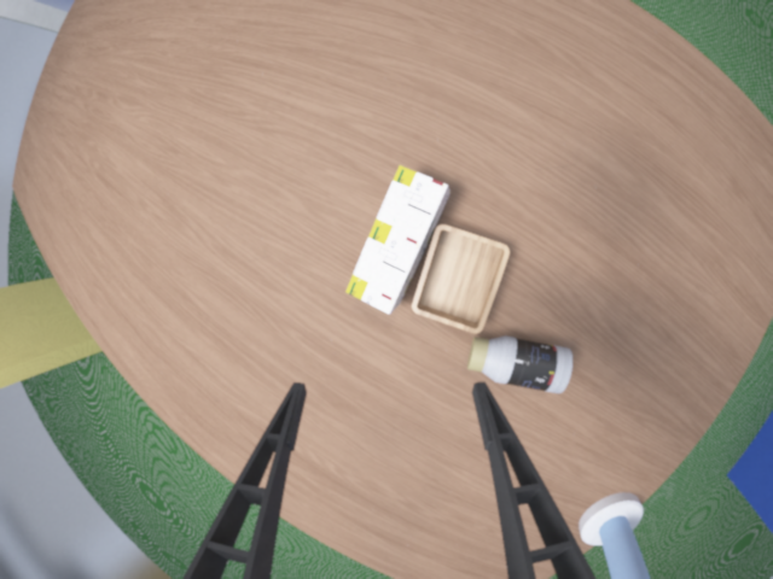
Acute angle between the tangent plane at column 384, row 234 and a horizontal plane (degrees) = 0
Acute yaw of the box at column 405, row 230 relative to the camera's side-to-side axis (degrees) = 66
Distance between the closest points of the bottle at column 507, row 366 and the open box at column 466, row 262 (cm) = 0.5
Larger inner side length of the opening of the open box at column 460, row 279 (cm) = 7.2
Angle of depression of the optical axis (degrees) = 73
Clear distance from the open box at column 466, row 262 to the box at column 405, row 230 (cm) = 0.4
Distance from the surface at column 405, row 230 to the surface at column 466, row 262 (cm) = 6.9
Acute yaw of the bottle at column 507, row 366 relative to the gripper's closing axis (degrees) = 10
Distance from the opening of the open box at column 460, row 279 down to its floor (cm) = 2.2
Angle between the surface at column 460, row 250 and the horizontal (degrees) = 0
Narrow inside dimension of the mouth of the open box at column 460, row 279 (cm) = 5.7
